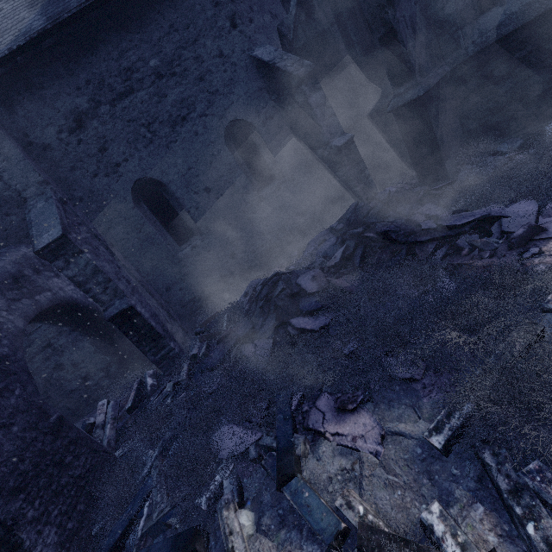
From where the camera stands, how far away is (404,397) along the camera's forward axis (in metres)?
3.17

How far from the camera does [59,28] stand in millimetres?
5777

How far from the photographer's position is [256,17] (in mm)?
7391

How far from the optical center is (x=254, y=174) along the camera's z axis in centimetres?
802

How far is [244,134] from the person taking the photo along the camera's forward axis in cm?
768

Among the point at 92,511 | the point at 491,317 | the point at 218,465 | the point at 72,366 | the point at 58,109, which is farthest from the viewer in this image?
the point at 72,366

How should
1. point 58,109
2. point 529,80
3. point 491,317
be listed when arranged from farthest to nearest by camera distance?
1. point 58,109
2. point 529,80
3. point 491,317

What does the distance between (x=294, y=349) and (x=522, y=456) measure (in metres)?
2.92

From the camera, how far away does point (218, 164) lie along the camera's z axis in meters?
7.49

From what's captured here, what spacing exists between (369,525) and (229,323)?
480cm

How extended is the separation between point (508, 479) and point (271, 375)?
2.91m

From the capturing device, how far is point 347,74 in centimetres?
786

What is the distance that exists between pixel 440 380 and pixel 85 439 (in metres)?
5.60

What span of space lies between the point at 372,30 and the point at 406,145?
2226mm

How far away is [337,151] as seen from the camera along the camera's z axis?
281 inches

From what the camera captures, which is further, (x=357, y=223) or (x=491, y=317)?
(x=357, y=223)

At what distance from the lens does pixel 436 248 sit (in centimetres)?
474

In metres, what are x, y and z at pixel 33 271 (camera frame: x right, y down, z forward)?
(-5.23, -0.10, 5.95)

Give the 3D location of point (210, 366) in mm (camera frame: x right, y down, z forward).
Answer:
(-1294, 1791, 5484)

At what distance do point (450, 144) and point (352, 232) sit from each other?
2911 millimetres

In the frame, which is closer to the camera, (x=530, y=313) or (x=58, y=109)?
(x=530, y=313)

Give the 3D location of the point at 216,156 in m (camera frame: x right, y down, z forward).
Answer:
(-1.59, -3.22, 7.43)
